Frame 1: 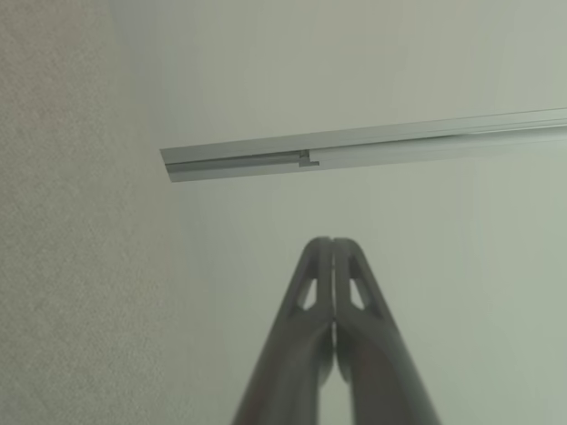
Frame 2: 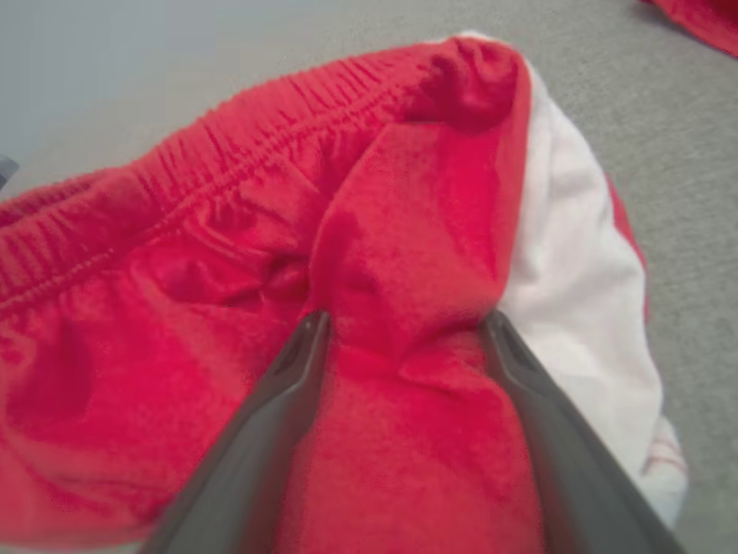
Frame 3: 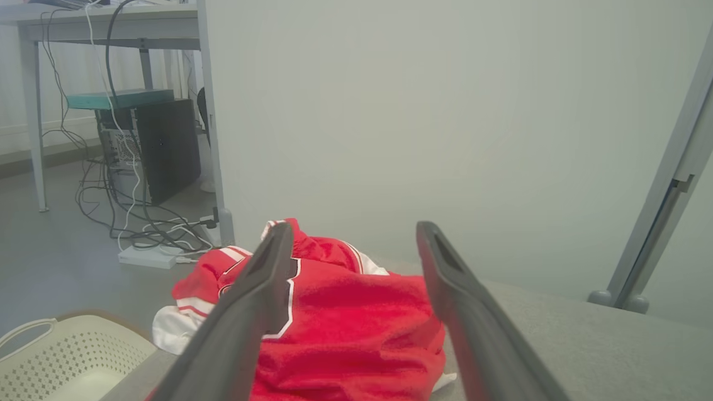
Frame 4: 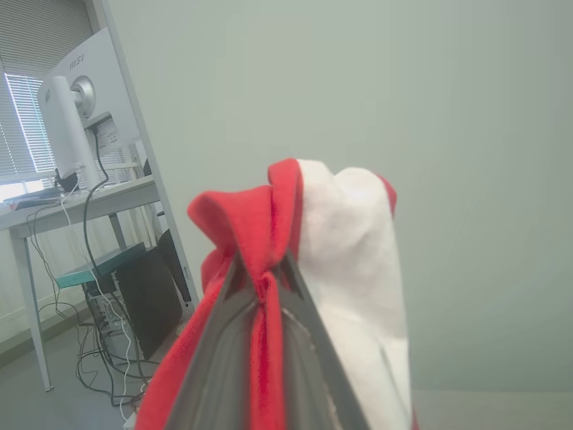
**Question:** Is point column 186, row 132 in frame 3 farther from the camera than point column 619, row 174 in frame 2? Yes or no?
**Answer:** Yes

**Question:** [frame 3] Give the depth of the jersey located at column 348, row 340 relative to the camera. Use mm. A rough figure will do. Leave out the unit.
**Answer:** 207

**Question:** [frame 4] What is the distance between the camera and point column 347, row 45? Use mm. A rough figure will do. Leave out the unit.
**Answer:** 600

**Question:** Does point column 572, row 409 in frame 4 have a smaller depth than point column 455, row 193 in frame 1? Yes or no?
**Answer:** Yes

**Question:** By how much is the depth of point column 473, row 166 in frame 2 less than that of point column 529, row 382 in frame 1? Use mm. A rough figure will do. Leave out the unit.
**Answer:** 956

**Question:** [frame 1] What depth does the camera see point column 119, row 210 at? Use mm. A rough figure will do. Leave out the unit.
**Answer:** 333

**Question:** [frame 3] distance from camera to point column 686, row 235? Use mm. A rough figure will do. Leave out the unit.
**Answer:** 551

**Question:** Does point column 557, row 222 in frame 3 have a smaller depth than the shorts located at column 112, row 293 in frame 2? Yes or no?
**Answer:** No

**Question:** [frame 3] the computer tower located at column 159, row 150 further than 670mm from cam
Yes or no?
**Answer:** Yes

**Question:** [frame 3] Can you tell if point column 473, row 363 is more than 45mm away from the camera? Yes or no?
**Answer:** Yes

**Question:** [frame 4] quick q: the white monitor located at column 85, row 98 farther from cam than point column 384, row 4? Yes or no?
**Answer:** Yes

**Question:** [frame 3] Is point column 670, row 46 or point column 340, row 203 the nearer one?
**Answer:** point column 670, row 46

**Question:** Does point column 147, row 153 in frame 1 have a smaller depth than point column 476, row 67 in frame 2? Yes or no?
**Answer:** No

